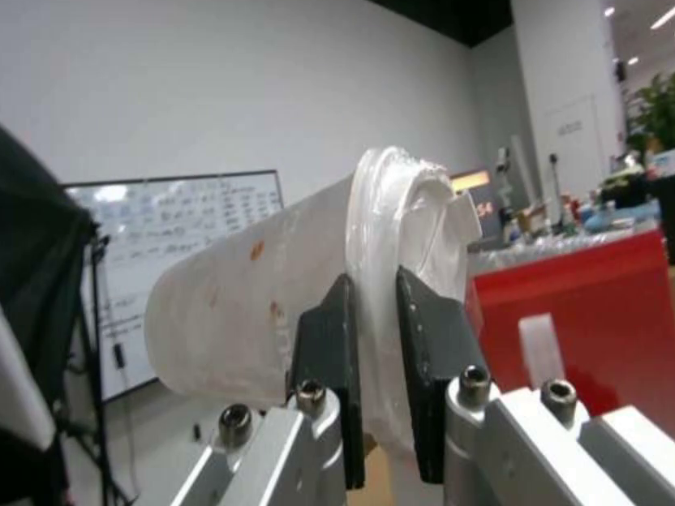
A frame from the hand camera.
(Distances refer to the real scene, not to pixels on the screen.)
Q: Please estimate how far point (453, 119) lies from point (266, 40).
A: 3.33 m
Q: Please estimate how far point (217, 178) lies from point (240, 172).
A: 0.27 m
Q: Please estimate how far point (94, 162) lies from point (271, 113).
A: 1.43 m
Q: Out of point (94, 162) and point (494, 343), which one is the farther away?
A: point (94, 162)
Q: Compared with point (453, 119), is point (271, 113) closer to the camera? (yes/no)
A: yes
